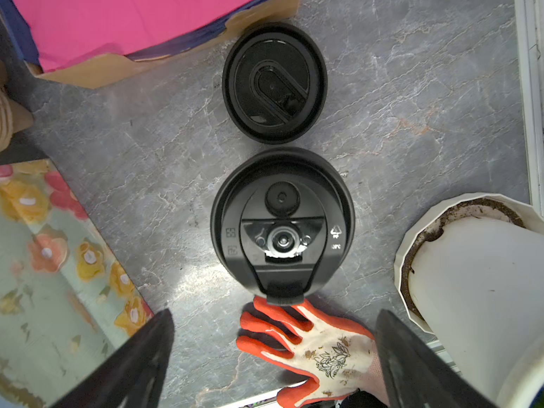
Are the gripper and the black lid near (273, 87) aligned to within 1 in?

No.

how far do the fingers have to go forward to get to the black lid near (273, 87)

Approx. 14.3 cm.

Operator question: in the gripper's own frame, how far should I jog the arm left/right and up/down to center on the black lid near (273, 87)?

0.2 cm to the right, then 7.0 cm up.

